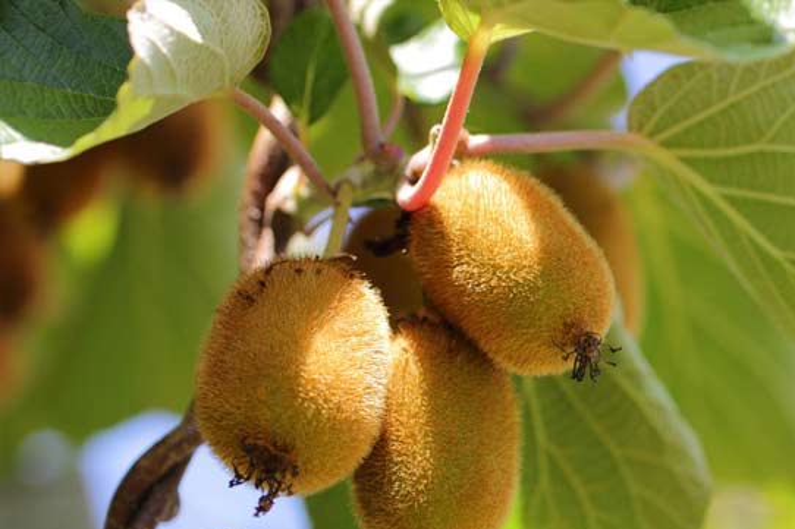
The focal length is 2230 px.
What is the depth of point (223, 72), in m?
0.550
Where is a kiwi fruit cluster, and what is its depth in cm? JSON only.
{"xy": [411, 359], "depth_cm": 54.6}
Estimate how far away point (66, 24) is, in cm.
56.8
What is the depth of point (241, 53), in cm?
55.3
